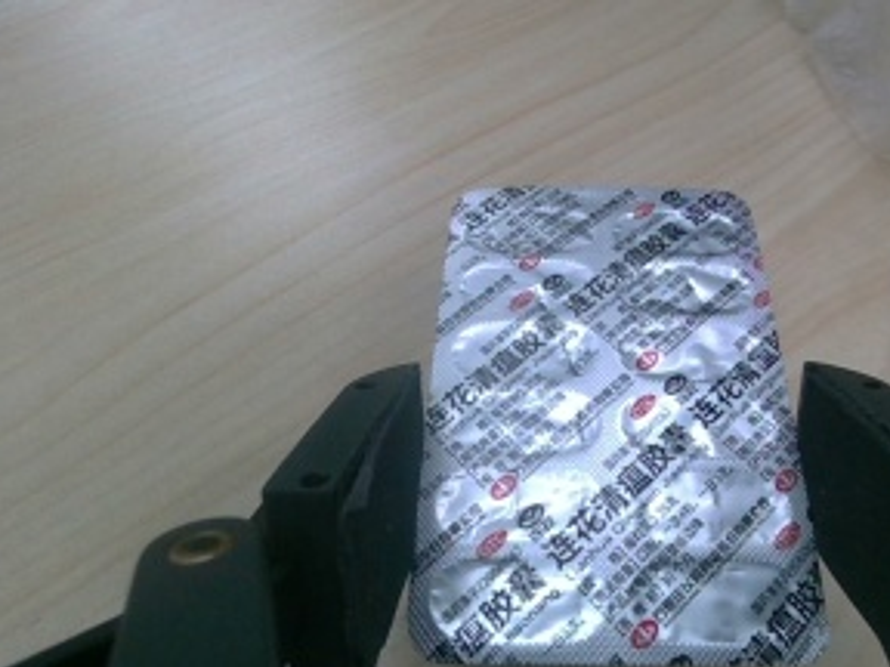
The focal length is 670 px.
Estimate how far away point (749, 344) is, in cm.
10.8
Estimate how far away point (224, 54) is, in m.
0.210
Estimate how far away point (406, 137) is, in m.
0.193
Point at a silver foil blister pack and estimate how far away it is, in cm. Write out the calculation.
Position in the image: (616, 548)
Endpoints: (428, 427), (792, 427)
Apparent size = 792 - 428 = 364 px
Actual size ~ 5.4 cm
Distance = focal length * actual size / apparent size = 670 * 5.4 / 364 = 9.9 cm
